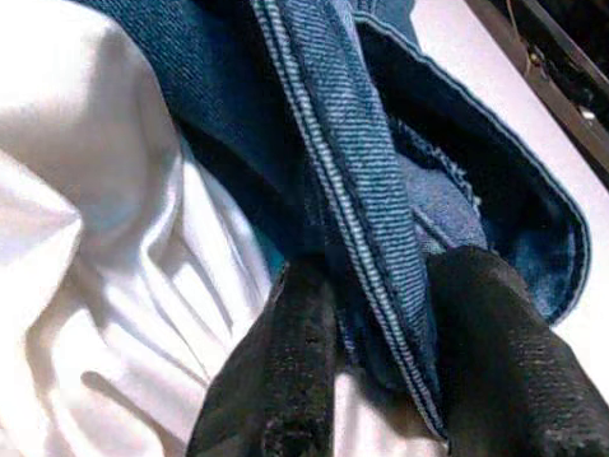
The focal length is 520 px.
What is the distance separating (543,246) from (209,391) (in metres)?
0.081

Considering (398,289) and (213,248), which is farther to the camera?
(213,248)

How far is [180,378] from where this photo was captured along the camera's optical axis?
89 millimetres

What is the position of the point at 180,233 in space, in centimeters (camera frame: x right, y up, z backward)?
(-2.5, -0.1, -10.6)

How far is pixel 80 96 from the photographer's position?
0.077 meters

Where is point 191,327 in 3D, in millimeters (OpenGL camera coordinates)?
(-20, -18, -96)

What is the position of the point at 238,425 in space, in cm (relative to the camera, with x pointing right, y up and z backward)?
(-0.8, -2.3, -6.1)

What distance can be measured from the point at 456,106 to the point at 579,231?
1.51 inches

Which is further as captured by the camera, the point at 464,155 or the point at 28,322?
the point at 464,155

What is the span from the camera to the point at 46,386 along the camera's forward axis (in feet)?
0.255

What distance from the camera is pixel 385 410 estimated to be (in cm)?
8.7

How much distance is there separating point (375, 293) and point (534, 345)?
0.87 inches

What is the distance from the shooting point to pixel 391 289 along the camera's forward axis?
0.240 ft

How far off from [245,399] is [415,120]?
0.075 m

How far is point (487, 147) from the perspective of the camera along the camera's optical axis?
0.111 meters

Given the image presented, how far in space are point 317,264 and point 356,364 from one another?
0.018 meters

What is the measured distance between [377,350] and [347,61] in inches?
1.77

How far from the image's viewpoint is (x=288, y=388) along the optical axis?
0.207ft

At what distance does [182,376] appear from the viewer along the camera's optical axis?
0.090 m

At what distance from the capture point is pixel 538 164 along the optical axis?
0.351ft

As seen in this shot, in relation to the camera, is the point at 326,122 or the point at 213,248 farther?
the point at 213,248
